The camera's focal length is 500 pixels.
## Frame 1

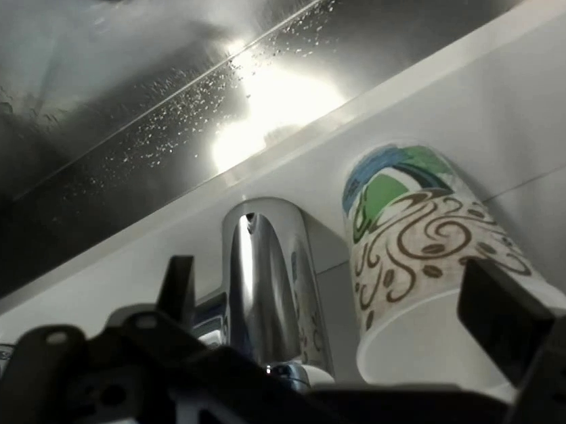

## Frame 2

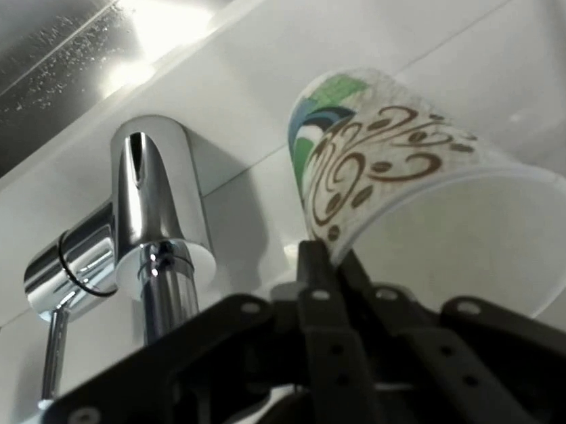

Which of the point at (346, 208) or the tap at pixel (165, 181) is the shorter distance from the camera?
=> The point at (346, 208).
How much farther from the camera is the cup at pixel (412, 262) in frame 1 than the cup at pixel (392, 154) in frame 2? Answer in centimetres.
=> 4.4 centimetres.
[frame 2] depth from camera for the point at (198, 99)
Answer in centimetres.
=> 31.2 centimetres.
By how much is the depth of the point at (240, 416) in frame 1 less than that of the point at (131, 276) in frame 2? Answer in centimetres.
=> 17.5 centimetres.
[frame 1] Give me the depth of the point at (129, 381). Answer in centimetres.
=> 11.0 centimetres.
